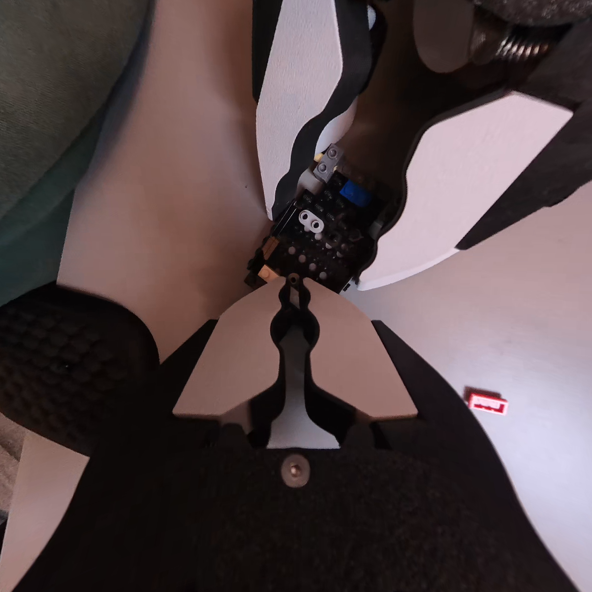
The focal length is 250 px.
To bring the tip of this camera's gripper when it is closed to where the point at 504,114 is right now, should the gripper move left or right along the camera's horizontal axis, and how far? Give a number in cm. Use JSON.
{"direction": "right", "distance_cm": 4.9}

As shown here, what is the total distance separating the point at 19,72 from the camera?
0.370 feet

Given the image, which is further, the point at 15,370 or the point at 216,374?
the point at 15,370

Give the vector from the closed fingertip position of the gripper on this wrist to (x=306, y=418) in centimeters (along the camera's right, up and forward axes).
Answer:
(0.7, -8.7, 1.6)

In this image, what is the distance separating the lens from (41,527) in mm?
261

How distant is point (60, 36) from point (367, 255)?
183 millimetres

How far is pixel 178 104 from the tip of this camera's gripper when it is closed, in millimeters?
136

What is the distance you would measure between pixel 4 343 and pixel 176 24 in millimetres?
269

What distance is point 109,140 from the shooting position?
17.5 cm

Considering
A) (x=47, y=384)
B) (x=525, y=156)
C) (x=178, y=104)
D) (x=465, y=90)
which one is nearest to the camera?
(x=525, y=156)

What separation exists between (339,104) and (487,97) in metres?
0.045

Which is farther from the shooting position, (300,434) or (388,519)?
(300,434)

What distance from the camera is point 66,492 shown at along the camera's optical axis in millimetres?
240

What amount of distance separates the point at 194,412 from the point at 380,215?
0.390 feet

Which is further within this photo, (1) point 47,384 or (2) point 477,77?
(1) point 47,384

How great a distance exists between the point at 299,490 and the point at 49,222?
9.69 inches

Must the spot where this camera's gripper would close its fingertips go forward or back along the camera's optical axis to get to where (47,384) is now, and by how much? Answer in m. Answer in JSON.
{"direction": "forward", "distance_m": 0.052}

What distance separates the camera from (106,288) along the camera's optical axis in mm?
193

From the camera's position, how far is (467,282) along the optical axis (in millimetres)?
126

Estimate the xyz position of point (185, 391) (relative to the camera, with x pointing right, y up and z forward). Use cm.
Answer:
(-3.1, -2.7, 6.9)

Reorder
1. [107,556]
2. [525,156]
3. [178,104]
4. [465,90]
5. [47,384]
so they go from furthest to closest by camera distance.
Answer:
[47,384], [178,104], [465,90], [525,156], [107,556]

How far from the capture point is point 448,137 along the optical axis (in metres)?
0.066

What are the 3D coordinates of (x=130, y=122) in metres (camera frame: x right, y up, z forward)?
(-0.112, 0.117, 0.168)

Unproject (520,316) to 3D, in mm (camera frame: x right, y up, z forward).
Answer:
(110, -10, 122)

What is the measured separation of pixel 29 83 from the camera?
0.116 m

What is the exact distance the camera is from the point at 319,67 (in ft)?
0.247

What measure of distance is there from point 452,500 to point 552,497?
147 millimetres
